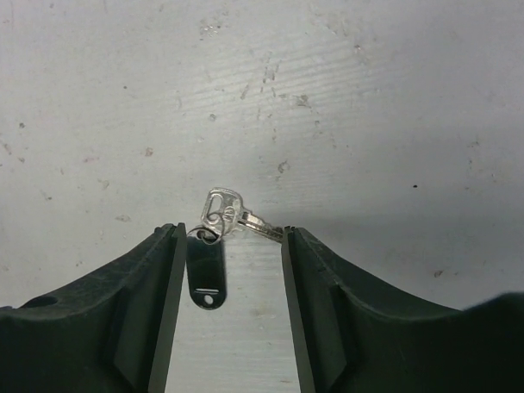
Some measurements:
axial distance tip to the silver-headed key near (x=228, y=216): 3.6 cm
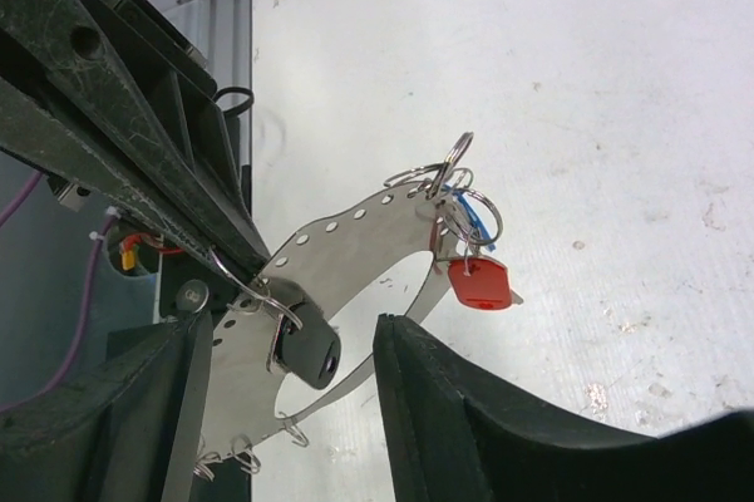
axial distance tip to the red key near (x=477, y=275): 3.6 cm
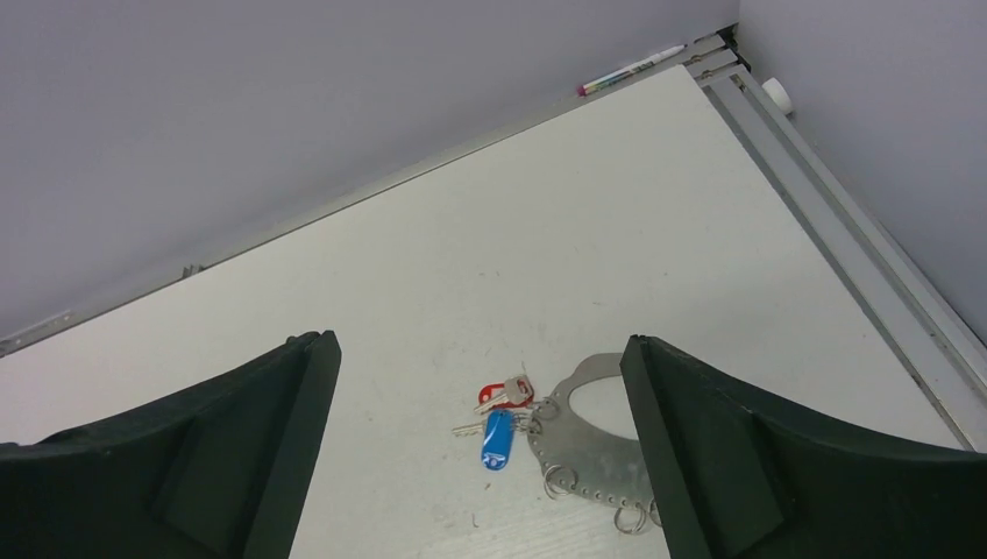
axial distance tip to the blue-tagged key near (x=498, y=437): 8.5 cm
